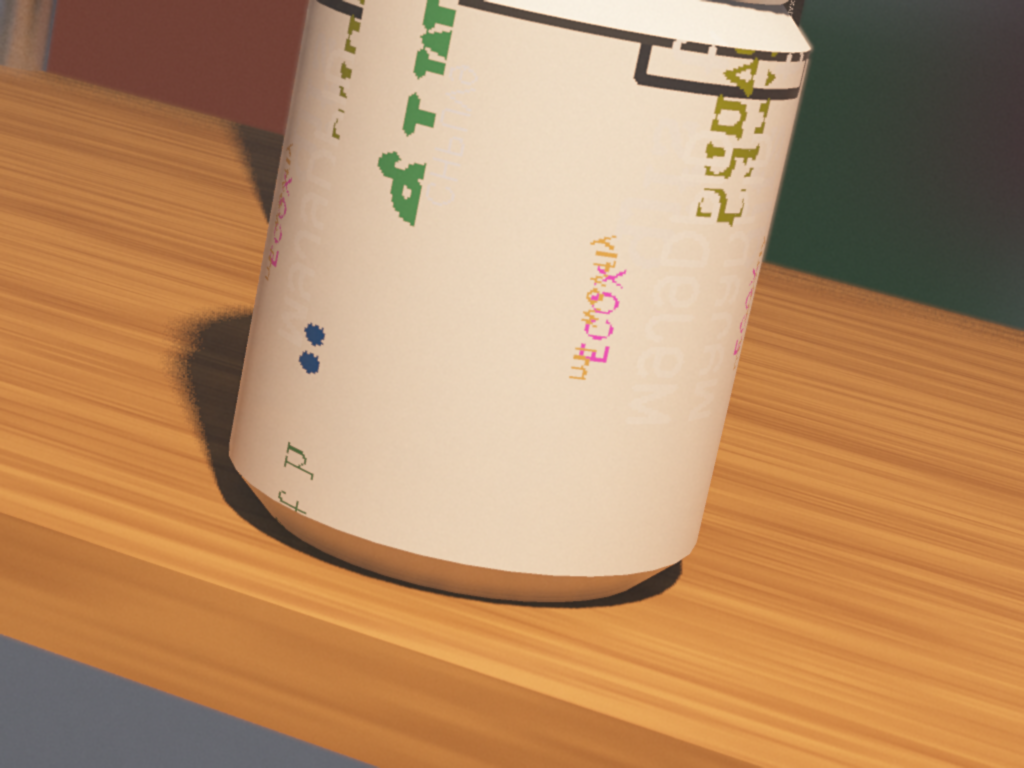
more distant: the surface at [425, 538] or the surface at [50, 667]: The surface at [50, 667].
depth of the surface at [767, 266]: 0.576 m.
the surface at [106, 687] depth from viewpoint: 3.017 m.
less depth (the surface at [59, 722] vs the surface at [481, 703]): The surface at [481, 703].
